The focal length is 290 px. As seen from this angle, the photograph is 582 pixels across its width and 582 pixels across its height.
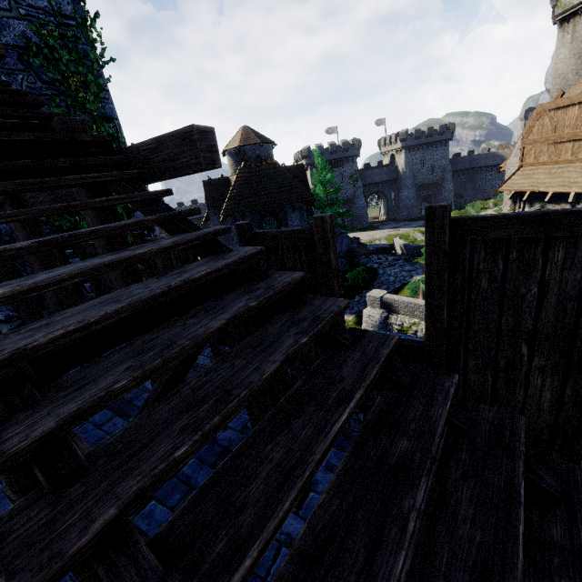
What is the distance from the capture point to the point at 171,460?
996 mm

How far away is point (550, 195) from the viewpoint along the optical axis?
15.2 m

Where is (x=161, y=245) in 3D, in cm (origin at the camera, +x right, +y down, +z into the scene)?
(-87, -30, 195)

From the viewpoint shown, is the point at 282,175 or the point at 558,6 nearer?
the point at 282,175

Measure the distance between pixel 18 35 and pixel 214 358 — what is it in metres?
8.07

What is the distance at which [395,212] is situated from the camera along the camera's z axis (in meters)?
66.4

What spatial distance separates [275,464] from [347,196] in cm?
6382

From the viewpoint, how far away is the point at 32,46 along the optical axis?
6273 millimetres

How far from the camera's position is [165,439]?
108 cm

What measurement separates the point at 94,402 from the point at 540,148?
2252 centimetres

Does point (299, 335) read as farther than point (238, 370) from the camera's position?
Yes

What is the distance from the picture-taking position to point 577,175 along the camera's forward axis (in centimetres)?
1421

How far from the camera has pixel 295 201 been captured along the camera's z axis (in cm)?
2233

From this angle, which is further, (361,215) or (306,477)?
(361,215)

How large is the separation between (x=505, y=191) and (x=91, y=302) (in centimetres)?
2364

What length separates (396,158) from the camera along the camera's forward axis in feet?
205

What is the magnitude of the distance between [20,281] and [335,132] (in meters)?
72.7

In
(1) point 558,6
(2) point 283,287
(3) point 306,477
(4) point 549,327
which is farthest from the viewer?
(1) point 558,6

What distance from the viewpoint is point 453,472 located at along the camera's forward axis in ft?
4.50

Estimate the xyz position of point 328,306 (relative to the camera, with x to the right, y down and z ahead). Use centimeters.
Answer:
(25, 10, 193)

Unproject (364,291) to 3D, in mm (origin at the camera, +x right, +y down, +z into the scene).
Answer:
(5530, 34, 21984)

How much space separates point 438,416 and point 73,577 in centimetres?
365

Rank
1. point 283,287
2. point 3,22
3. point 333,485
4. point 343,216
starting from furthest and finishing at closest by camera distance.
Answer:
point 343,216, point 3,22, point 283,287, point 333,485
